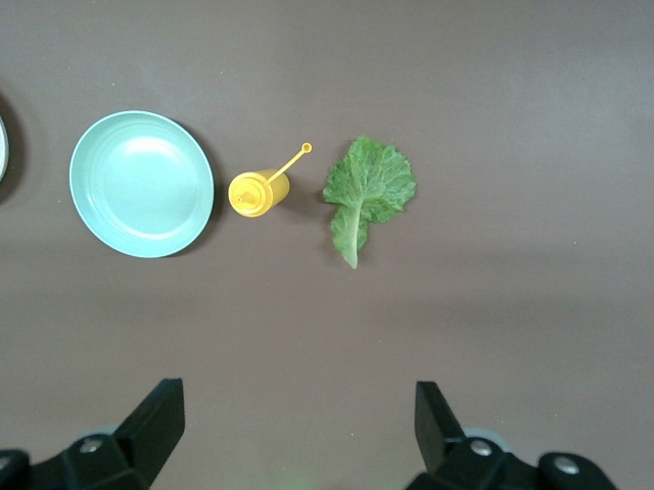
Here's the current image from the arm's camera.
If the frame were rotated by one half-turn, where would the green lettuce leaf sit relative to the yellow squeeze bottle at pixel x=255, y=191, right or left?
left

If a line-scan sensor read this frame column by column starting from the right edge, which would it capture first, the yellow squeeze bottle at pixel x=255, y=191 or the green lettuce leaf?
the green lettuce leaf

